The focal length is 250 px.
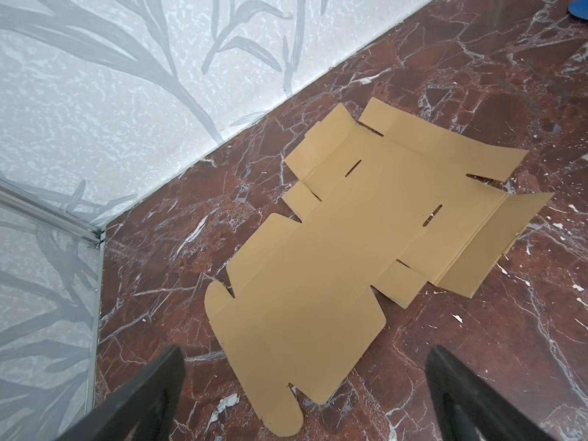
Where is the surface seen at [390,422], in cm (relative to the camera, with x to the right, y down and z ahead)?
(10.1, 19.6, 25.3)

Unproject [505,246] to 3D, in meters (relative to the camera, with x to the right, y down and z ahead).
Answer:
(0.252, 0.029, 0.282)

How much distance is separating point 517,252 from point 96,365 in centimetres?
64.7

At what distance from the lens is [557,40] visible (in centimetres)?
38.4

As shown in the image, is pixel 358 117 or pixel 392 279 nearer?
pixel 392 279

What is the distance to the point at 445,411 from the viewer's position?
8.0cm

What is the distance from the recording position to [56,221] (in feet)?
1.90

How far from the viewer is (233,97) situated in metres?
0.58

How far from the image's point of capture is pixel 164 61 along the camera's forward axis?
0.49 metres

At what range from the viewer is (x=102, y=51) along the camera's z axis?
0.44 meters

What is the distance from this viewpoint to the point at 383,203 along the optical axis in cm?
36.9

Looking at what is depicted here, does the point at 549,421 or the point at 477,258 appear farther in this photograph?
the point at 477,258

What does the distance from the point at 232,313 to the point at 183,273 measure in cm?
13.6

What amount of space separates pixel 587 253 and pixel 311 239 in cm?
31.9

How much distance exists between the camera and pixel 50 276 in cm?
52.9

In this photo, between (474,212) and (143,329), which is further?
(143,329)

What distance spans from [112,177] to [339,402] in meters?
0.63

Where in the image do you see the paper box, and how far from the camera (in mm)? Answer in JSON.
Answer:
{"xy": [334, 248], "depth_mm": 366}
